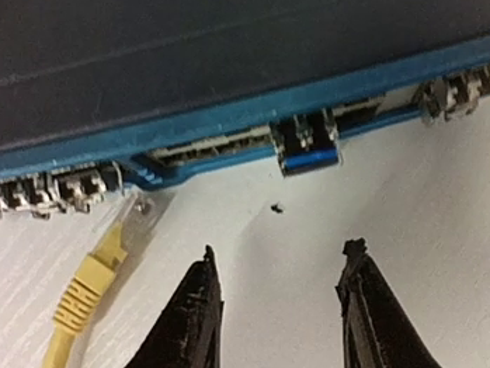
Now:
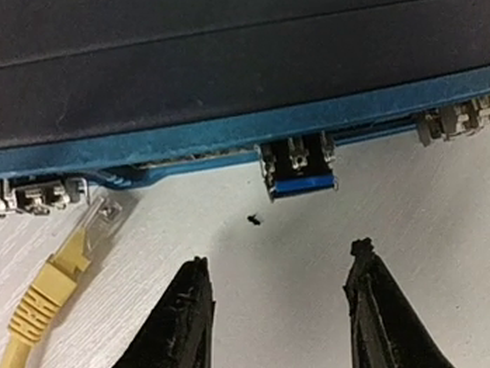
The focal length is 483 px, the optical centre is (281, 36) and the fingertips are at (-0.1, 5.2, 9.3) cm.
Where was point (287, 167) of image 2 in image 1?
[295, 145]
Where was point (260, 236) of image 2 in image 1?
[283, 224]
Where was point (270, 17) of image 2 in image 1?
[272, 14]
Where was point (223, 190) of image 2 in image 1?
[247, 183]
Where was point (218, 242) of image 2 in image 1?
[243, 231]
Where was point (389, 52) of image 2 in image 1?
[375, 36]
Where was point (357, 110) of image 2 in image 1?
[351, 87]
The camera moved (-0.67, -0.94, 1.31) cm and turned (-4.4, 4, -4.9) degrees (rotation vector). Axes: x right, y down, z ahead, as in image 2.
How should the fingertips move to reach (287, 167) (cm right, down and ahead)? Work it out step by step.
Same point in image 1: (295, 145)
Lens distortion: small
Corrected for the turn = (295, 145) rotated by (4.4, -4, 4.9) degrees = (254, 106)
Parallax in y = 106 - 167 = -61 px
Pixels from centre = 106 - 36 = 70 px
Depth = (focal length * move down - pixels from centre * move ahead) / parallax = (483 * (-0.94) - 70 * 1.31) / (-61) = (-454.02 - 91.7) / (-61) = -545.72 / (-61) = 8.9 cm
Right of the camera = (x - centre x) * depth / focal length = (287 - 281) * 8.9 / 483 = 0.1 cm
Down from the camera = (y - centre y) * depth / focal length = (167 - 36) * 8.9 / 483 = 2.4 cm
From the fingertips = (right, down, depth) - fingertips = (0.1, 2.4, 8.9) - (-0.1, 5.2, 9.3) = (0.2, -2.8, -0.4) cm
Would the fingertips close on that exact spot? no
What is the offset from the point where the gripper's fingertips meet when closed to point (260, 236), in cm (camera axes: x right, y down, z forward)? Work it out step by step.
Same point in image 1: (283, 224)
Lens distortion: large, but it mostly cancels out here
Corrected for the turn = (283, 224) rotated by (4.4, -4, 4.9) degrees = (235, 181)
Parallax in y = 181 - 236 = -55 px
Pixels from centre = 181 - 36 = 145 px
Depth = (focal length * move down - pixels from centre * move ahead) / parallax = (483 * (-0.94) - 145 * 1.31) / (-55) = (-454.02 - 189.95) / (-55) = -643.97 / (-55) = 11.7 cm
Right of the camera: about -0.6 cm
Down from the camera: about 5.2 cm
From the fingertips = (right, down, depth) - fingertips = (-0.6, 5.2, 11.7) - (-0.1, 5.2, 9.3) = (-0.5, 0.0, 2.4) cm
Would the fingertips close on that exact spot? no
